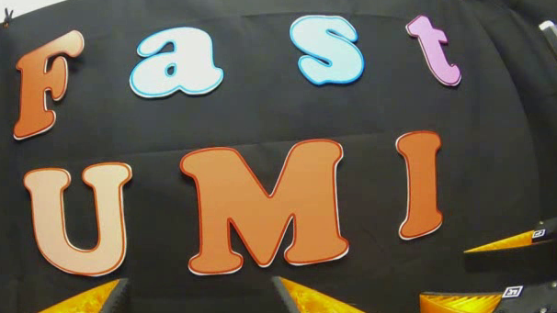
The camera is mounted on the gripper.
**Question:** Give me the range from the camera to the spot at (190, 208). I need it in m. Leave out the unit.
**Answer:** 0.628

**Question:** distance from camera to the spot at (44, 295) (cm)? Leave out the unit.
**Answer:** 51.7

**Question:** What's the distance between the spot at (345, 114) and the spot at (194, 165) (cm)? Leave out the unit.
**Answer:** 44.0

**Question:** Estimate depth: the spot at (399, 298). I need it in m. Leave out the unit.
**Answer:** 0.658

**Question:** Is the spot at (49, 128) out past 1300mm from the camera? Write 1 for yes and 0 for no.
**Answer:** 0

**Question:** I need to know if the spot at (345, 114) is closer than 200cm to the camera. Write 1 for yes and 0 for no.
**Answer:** 1

